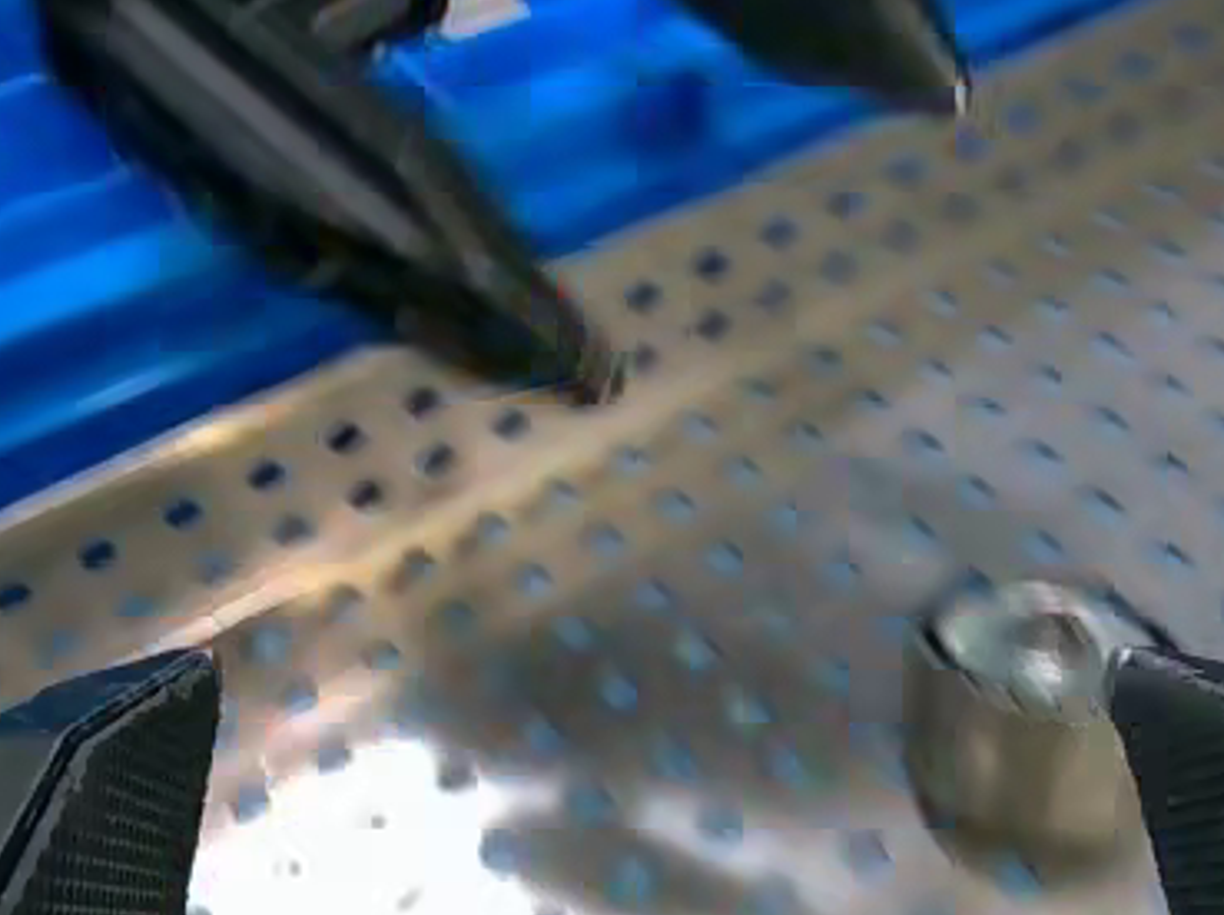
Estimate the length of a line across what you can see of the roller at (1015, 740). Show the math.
Real size ≈ 3.9 cm
Opposite edges: (1004, 850), (1033, 580)
Size in pixels = √((1033 − 1004)² + (850 − 580)²) = 272 px
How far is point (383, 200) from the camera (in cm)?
14.0
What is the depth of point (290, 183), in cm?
14.2
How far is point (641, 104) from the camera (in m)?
0.225
